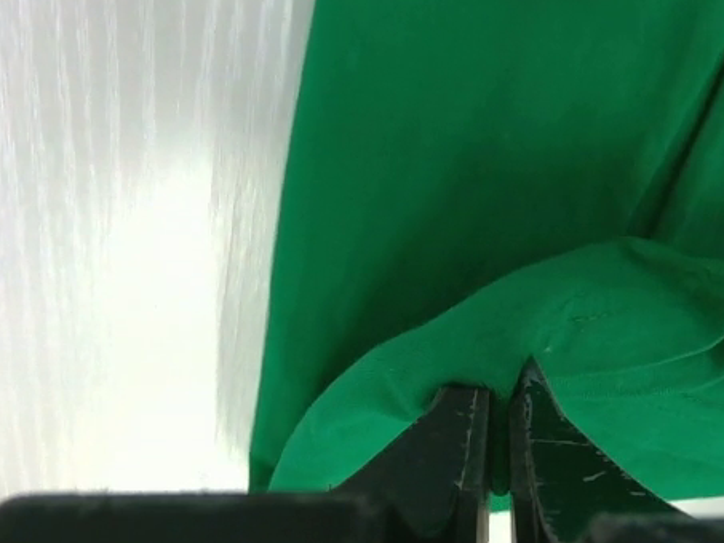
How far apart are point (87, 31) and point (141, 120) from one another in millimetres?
22

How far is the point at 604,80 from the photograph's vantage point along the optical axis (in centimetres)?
18.7

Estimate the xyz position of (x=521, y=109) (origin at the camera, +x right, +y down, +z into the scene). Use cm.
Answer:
(4.5, -4.5, 18.9)

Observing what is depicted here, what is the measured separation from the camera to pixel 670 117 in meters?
0.19

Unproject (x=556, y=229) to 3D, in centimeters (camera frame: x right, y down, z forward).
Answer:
(6.0, -1.3, 20.7)

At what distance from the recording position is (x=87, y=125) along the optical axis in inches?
7.13

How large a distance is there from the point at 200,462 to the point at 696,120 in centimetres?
19.4

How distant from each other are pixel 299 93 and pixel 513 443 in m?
0.12

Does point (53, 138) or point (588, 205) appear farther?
point (588, 205)

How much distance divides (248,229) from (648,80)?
121 mm

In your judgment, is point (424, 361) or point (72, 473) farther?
point (72, 473)

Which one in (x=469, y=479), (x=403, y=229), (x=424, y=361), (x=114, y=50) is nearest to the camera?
(x=469, y=479)

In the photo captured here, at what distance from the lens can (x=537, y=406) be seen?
0.11 metres

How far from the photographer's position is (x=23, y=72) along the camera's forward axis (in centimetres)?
17.4

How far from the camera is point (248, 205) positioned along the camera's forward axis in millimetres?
197

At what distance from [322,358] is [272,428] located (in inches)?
1.18

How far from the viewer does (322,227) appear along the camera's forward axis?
0.20 meters

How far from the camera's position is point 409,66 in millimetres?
181

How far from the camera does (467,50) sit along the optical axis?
0.18 m

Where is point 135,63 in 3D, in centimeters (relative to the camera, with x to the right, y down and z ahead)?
(-5.2, -4.9, 17.5)

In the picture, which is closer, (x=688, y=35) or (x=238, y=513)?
(x=238, y=513)

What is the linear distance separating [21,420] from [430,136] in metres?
0.14

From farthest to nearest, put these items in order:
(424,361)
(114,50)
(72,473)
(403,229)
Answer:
(72,473) > (403,229) > (114,50) > (424,361)
